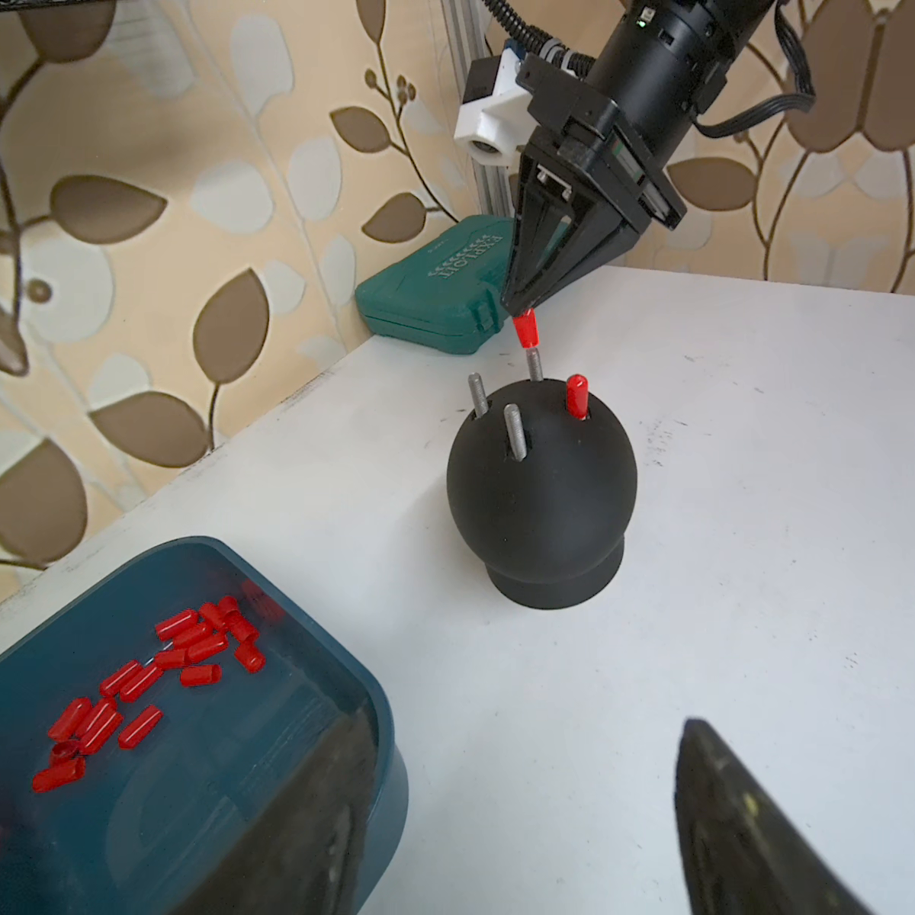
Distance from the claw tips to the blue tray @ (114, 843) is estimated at 0.310 m.
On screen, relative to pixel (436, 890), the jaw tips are higher.
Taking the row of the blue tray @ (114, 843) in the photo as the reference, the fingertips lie above it.
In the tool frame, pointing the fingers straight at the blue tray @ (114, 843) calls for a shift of 0.215 m to the left and 0.204 m down.
